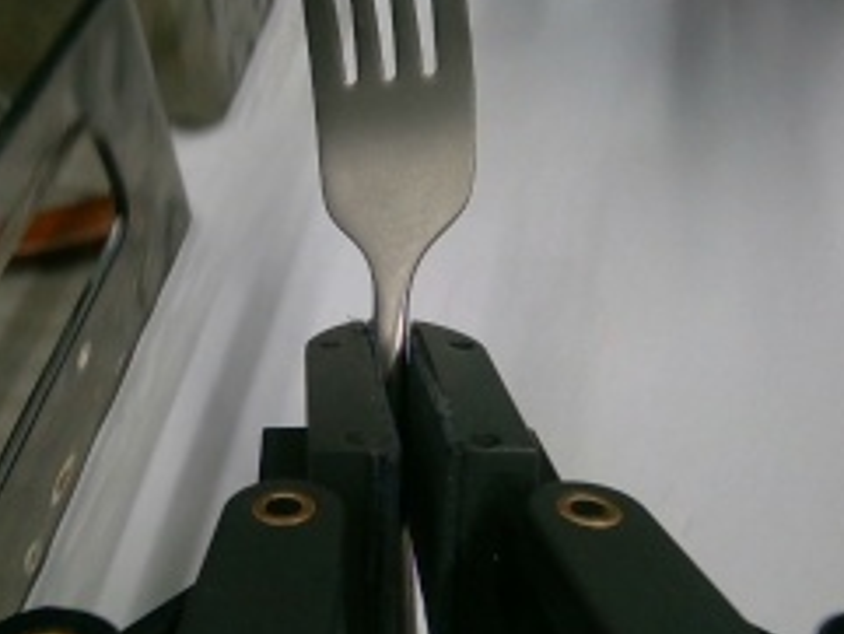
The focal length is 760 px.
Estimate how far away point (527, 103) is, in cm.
23.0
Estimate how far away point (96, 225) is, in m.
0.198
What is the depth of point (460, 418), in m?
0.081
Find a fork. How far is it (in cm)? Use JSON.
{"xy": [397, 120], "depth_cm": 10.1}
